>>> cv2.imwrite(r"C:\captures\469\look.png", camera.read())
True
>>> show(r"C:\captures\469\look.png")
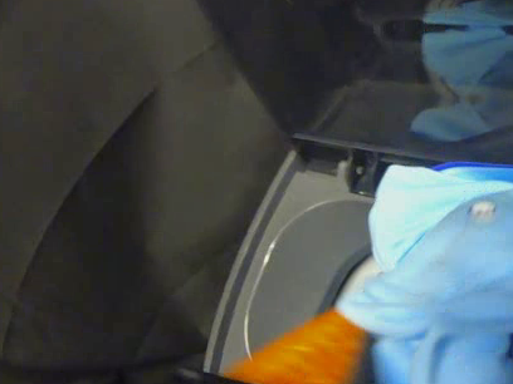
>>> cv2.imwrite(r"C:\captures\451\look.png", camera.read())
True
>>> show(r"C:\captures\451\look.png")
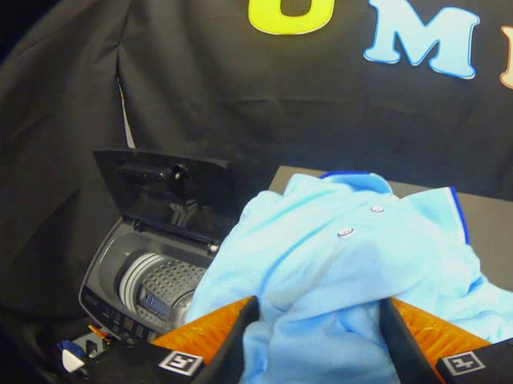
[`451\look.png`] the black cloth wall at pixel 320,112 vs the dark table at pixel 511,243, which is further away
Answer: the black cloth wall
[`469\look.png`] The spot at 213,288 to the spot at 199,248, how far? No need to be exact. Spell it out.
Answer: one hundred twenty-five millimetres
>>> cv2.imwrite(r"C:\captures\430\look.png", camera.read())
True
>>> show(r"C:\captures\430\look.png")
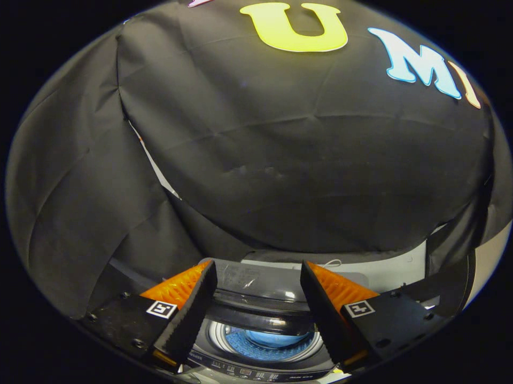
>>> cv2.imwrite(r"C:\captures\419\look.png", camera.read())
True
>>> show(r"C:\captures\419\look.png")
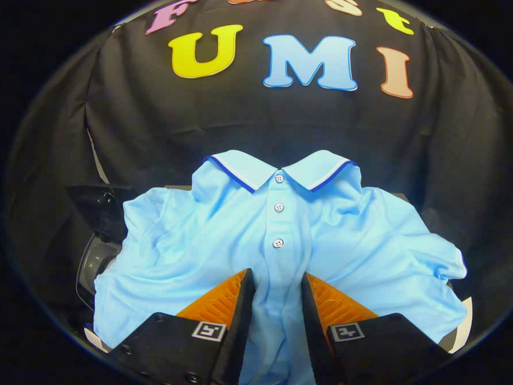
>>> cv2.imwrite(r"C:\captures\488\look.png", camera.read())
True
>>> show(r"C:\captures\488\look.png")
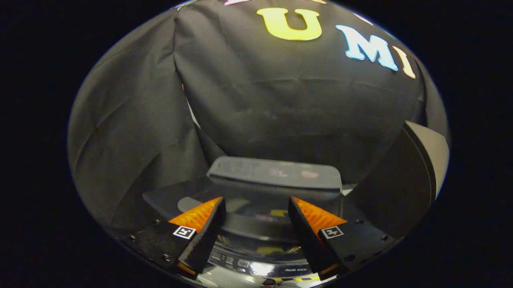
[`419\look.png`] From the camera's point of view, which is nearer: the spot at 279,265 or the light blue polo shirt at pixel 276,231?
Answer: the spot at 279,265
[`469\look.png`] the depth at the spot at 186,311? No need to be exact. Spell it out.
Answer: eight hundred ninety-six millimetres
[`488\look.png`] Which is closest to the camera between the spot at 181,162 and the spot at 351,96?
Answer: the spot at 351,96
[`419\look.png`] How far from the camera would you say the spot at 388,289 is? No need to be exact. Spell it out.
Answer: ninety-nine millimetres
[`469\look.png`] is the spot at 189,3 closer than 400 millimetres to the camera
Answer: nope
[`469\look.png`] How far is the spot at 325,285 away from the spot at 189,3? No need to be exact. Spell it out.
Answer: five hundred twenty-three millimetres
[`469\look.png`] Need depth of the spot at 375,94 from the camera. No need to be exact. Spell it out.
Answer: two hundred twelve millimetres
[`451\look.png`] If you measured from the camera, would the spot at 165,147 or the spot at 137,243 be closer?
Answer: the spot at 137,243
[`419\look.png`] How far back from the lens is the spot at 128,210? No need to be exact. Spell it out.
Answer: one hundred eighty-two millimetres
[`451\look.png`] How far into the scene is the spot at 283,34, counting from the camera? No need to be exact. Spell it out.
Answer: six hundred sixty millimetres
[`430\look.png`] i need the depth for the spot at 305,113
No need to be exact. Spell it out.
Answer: four hundred ninety millimetres
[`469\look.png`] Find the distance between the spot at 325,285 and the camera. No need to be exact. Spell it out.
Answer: three hundred twenty-eight millimetres
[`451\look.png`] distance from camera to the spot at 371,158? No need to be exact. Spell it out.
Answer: eight hundred six millimetres
